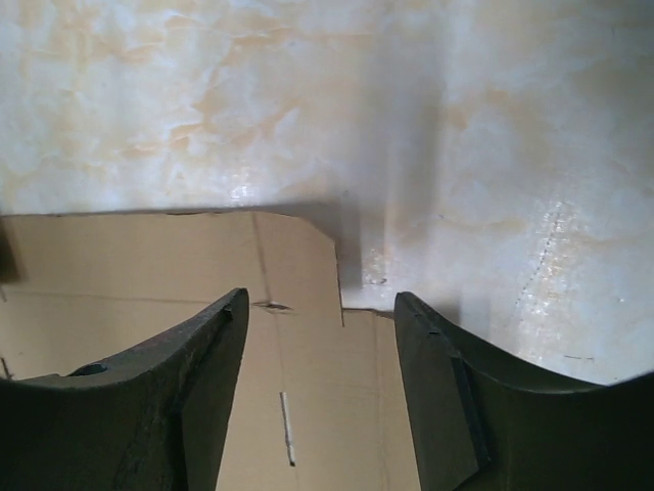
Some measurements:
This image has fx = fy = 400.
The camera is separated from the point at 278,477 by 11.1 inches.
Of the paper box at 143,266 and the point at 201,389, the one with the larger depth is the paper box at 143,266.
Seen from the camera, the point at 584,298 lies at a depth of 7.5 inches.
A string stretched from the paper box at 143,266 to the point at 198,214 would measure 2.3 inches.
